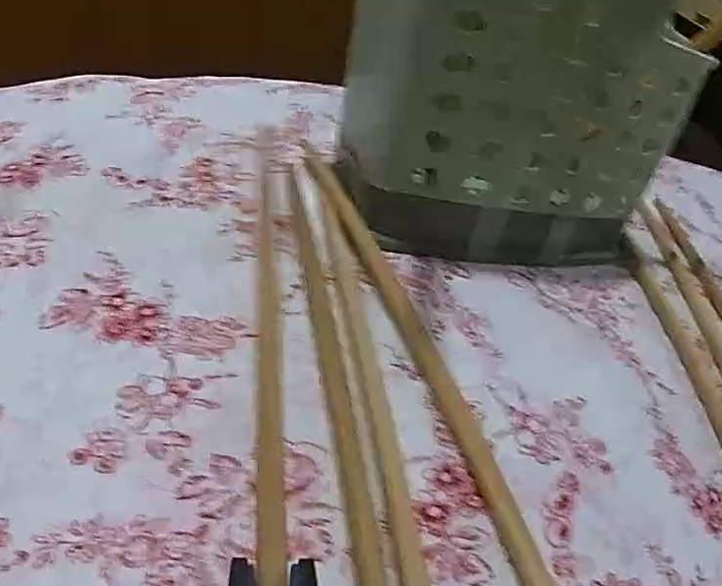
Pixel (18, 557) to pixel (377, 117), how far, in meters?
The distance of pixel (18, 557) from pixel (377, 117) is about 0.171 m.
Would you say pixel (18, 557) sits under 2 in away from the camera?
no
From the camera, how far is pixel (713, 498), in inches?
The camera sees pixel (713, 498) at a depth of 6.6 in.
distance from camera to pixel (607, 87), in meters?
Along the camera's viewing axis, pixel (607, 87) is 0.190 m out.
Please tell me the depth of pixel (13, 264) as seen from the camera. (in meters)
From where the picture was taken, pixel (13, 264) is about 0.181 m away.
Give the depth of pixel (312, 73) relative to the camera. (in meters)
Pixel (312, 73) appears at a camera distance of 1.356 m.
